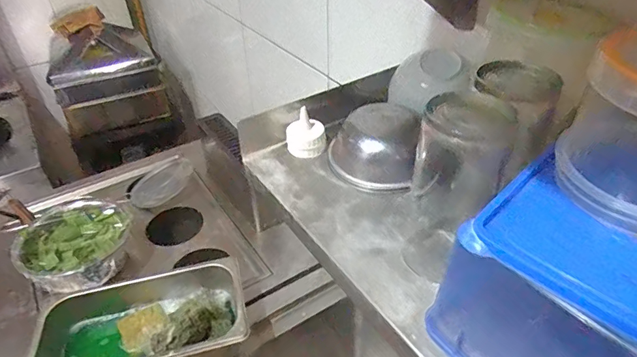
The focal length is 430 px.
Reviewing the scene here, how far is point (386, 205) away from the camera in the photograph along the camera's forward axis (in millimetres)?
419

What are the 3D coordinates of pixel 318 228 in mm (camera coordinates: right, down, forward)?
(0, 47, 401)

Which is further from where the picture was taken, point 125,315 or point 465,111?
point 125,315

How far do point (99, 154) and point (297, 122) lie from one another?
56.24 inches

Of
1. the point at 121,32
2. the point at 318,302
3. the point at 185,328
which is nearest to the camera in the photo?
the point at 185,328

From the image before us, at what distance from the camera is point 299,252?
0.901 meters

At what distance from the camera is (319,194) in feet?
1.442

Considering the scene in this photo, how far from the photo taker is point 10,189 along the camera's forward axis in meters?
1.280

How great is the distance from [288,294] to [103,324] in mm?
323

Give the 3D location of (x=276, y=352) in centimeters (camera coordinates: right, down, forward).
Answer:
(-7.8, 32.5, 80.3)

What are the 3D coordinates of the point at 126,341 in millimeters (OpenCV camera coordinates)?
(-316, 268, 710)

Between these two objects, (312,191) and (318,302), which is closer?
(312,191)

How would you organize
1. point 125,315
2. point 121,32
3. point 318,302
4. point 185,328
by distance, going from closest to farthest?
point 185,328 → point 125,315 → point 318,302 → point 121,32

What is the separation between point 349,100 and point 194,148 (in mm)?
760

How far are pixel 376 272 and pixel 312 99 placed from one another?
231 millimetres

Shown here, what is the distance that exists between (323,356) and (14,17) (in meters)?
2.248

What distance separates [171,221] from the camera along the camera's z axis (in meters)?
1.003

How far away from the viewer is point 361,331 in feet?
2.944

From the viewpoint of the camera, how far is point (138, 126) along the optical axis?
1648 millimetres

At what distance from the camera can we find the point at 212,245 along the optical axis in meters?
0.947

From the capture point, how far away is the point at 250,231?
95.4cm

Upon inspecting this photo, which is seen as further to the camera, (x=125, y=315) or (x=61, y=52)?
(x=61, y=52)

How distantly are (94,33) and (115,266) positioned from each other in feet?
3.580
